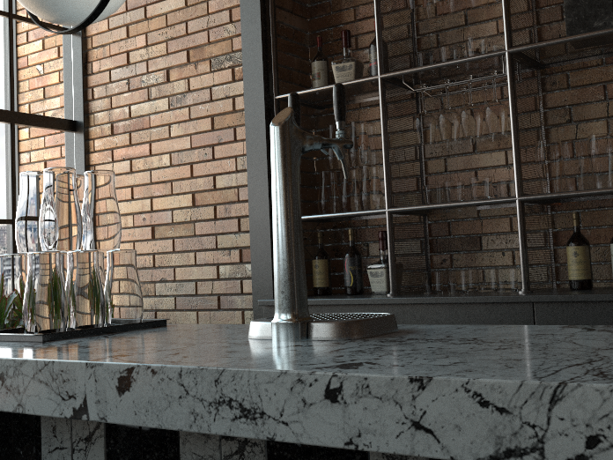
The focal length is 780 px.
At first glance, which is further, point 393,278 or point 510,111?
point 393,278

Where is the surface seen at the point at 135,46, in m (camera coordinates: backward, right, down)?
(-4.10, -0.91, -0.97)

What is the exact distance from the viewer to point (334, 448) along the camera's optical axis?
51.6 inches

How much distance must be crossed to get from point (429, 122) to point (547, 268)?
2.49 feet

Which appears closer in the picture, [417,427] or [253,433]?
[417,427]

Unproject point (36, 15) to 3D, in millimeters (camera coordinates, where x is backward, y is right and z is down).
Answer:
(-1934, -674, -535)

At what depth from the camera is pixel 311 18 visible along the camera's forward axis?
3.96m

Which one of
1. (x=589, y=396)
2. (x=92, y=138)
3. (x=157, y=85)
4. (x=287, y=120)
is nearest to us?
(x=589, y=396)

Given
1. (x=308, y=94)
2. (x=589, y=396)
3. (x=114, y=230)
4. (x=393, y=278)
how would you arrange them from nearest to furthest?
(x=589, y=396) → (x=114, y=230) → (x=393, y=278) → (x=308, y=94)

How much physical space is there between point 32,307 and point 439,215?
6.87 feet

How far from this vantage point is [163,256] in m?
3.97

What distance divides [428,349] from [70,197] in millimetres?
1063

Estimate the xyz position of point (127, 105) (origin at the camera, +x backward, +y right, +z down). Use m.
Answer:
(-4.15, -0.96, -0.66)

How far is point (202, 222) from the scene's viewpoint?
3814 millimetres

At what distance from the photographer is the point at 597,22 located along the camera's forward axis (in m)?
2.82

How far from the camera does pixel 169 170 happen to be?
394 centimetres

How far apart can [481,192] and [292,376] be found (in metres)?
2.11

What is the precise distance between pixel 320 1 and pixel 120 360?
2.95m

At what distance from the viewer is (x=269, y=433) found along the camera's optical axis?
1.13 m

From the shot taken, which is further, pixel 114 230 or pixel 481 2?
pixel 481 2

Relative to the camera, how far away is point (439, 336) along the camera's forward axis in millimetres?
1489

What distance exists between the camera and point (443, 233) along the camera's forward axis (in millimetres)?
3520

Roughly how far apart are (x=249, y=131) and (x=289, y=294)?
2.19m
